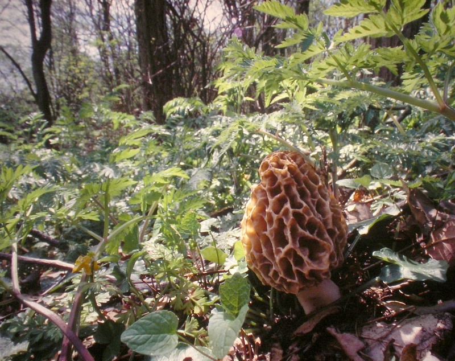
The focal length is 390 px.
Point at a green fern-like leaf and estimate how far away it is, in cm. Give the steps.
Pixel: (367, 29)
Opposite edges: (334, 38), (385, 25)
Size in the image = sqrt((385 - 334)^2 + (38 - 25)^2) = 53 px
Actual size: about 3.0 cm
Depth = focal length * actual size / size in the image = 390 * 3.0 / 53 = 22.1 cm
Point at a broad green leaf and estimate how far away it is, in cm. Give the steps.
Pixel: (410, 267)
Opposite edges: (372, 254), (446, 273)
Size in the image = sqrt((446 - 372)^2 + (273 - 254)^2) = 76 px
Actual size: about 4.8 cm
Depth = focal length * actual size / size in the image = 390 * 4.8 / 76 = 24.6 cm
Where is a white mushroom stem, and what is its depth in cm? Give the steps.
Pixel: (318, 295)
Opposite edges: (300, 303), (338, 287)
Size in the image = sqrt((338 - 300)^2 + (303 - 287)^2) = 41 px
Actual size: about 2.8 cm
Depth = focal length * actual size / size in the image = 390 * 2.8 / 41 = 26.6 cm
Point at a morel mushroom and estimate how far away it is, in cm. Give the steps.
Pixel: (294, 231)
Opposite edges: (277, 151), (311, 311)
Size in the image = sqrt((311 - 277)^2 + (311 - 151)^2) = 164 px
Actual size: about 11.2 cm
Depth = focal length * actual size / size in the image = 390 * 11.2 / 164 = 26.6 cm
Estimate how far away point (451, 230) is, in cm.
26.8
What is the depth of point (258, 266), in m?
0.269
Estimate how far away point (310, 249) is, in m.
0.274
